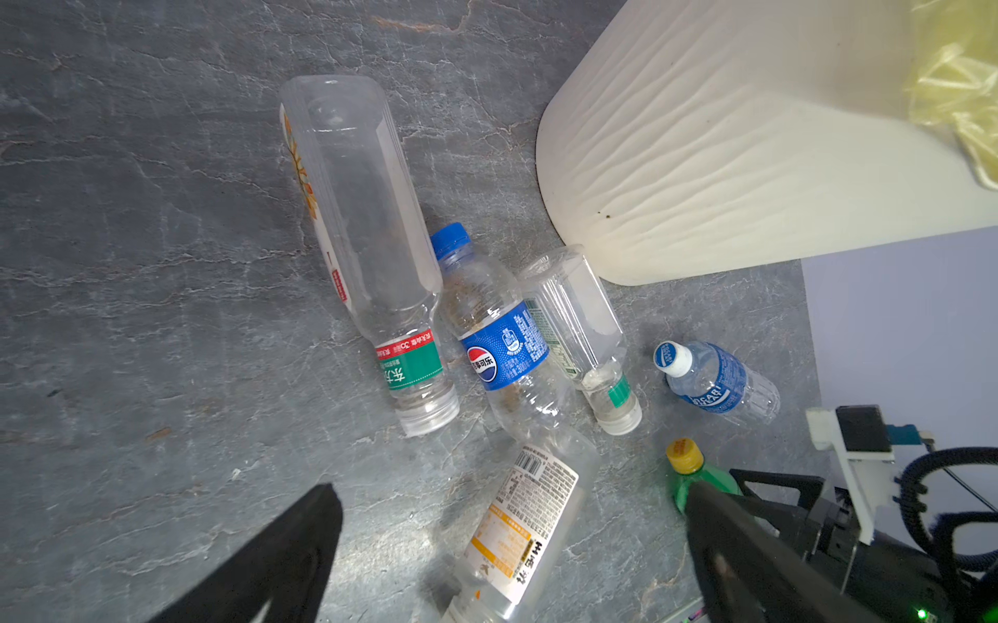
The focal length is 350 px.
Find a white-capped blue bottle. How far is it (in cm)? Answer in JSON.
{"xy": [712, 383], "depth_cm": 34.6}
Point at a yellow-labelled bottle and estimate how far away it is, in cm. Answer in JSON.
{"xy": [519, 533], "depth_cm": 23.4}
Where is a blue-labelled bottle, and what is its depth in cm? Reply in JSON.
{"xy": [502, 346], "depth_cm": 24.1}
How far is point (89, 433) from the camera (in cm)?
18.1
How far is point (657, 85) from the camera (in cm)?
21.6
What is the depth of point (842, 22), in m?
0.141
